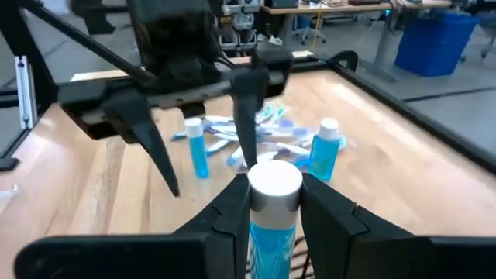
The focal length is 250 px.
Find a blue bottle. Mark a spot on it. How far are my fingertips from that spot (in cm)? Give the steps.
Where the fingertips would meet: pixel (273, 183), depth ≈ 10.9 cm
Blue bottle: pixel (326, 139), depth ≈ 32.9 cm
Ahead = object depth − fingertip depth = 32.9 − 10.9 = 22.0 cm
Right of the fingertips ≈ 9.1 cm
Down from the fingertips ≈ -1.9 cm
Distance = √(ahead² + right² + down²) = √(22.0² + 9.1² + (-1.9)²) = 23.9 cm
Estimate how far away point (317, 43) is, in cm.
369.6
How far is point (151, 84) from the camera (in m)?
0.194
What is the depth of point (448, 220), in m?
0.306
